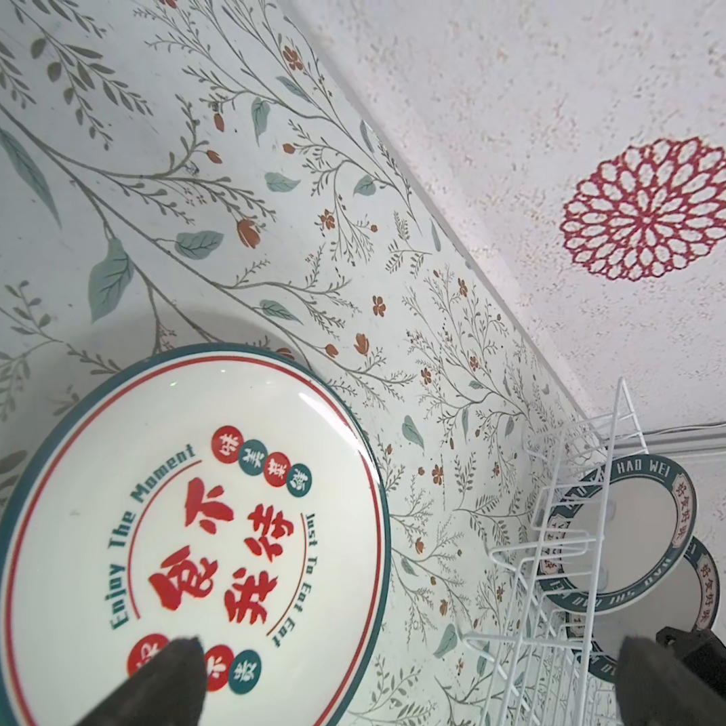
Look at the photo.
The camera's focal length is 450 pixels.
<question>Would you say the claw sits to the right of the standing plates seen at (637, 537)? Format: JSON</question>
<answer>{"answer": false}</answer>
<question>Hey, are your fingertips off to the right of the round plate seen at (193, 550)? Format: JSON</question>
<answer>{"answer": true}</answer>
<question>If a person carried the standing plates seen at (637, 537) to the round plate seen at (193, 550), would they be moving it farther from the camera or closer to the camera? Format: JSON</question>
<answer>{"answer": "closer"}</answer>
